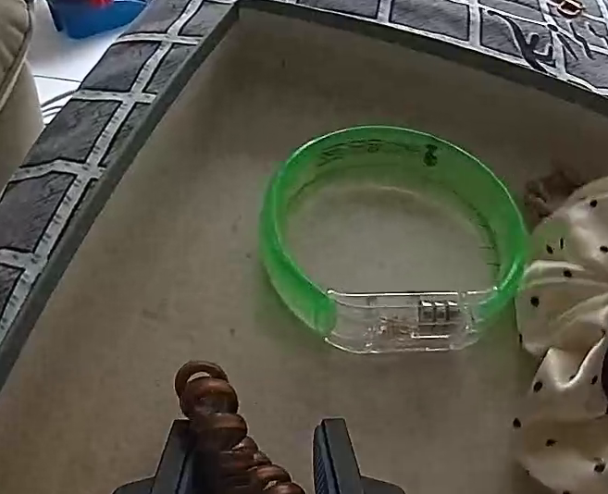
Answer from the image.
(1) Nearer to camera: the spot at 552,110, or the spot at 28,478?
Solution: The spot at 28,478
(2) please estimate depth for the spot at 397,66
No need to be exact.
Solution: 18 centimetres
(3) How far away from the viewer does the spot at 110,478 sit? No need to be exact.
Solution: 12 centimetres
